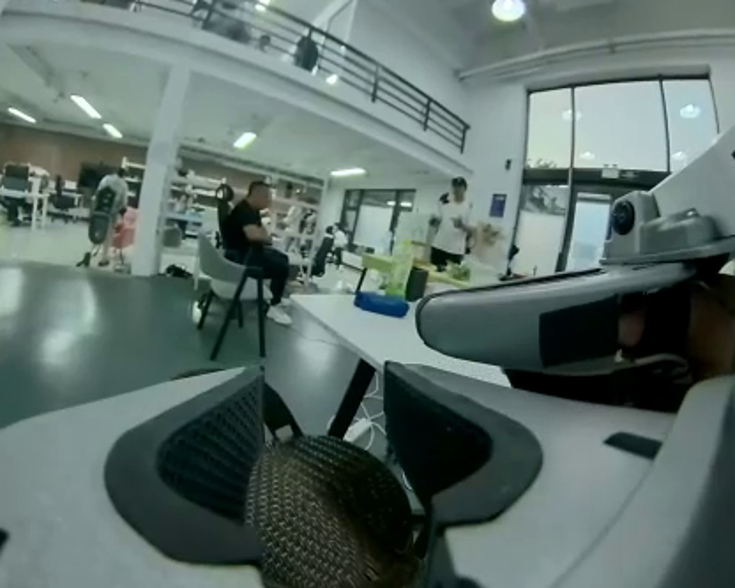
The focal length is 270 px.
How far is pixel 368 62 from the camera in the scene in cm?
333.2

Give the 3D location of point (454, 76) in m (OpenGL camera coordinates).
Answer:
(2.168, 4.665, -4.683)

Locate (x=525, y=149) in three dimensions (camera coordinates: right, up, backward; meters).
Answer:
(3.239, 2.665, -4.508)

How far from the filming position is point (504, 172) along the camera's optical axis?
473.4 centimetres

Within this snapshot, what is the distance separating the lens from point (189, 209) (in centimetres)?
262.5

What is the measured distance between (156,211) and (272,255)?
139.4 centimetres

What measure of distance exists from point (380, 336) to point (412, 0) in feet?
18.48

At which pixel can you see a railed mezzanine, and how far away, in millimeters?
(251, 22), 2109 millimeters

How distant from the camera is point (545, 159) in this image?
169.68 inches

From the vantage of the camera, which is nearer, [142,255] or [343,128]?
[142,255]

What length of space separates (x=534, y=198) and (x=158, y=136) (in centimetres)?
600.4

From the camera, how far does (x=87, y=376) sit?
0.91 m

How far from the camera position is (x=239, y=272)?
4.678 feet

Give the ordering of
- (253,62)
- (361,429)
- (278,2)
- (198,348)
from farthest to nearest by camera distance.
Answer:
(278,2) → (253,62) → (198,348) → (361,429)

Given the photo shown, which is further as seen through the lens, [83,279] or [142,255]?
[142,255]

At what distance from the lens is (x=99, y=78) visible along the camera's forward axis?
179.4 centimetres

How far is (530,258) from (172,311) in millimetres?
5483

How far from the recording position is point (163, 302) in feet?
6.35
